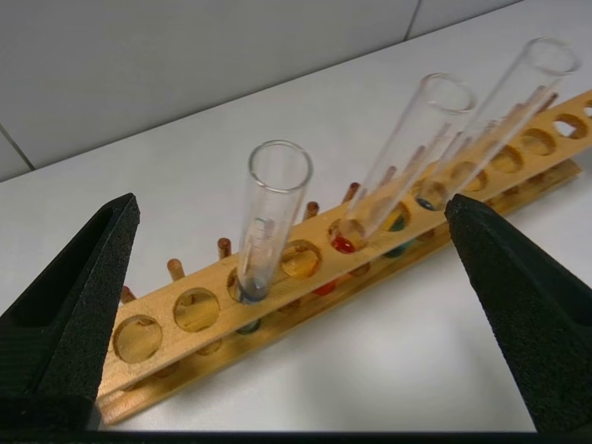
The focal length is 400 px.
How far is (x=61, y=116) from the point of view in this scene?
0.981 feet

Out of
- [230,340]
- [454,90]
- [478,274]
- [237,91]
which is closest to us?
[478,274]

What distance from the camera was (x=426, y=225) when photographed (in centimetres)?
23.4

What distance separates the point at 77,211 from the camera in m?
0.309

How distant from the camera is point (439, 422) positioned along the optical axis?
26.0 centimetres

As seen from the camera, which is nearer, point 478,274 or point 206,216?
point 478,274

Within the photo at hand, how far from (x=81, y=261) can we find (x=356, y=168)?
0.292 meters

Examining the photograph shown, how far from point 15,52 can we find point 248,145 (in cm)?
18.7

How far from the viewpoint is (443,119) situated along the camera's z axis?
138 mm

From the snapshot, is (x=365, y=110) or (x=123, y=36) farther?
(x=365, y=110)

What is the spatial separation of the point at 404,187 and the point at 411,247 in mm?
144

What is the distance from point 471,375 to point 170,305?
20.8 cm

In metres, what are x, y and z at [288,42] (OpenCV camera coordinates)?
(-0.007, -0.164, 0.363)

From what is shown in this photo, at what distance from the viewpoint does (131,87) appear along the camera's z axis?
12.29 inches

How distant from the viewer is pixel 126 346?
182mm

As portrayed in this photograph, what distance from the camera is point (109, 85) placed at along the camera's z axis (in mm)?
300

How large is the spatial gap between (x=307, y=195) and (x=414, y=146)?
0.614 feet

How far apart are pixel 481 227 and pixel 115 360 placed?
16.0cm

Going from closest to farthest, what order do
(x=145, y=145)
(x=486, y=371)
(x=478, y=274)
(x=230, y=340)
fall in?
(x=478, y=274), (x=230, y=340), (x=486, y=371), (x=145, y=145)

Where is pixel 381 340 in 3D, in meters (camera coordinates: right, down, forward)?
(0.059, 0.083, 0.283)

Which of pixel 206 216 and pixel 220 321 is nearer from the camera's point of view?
pixel 220 321

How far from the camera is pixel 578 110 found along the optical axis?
28.5 centimetres

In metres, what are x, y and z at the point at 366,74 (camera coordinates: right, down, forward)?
(0.072, -0.151, 0.416)
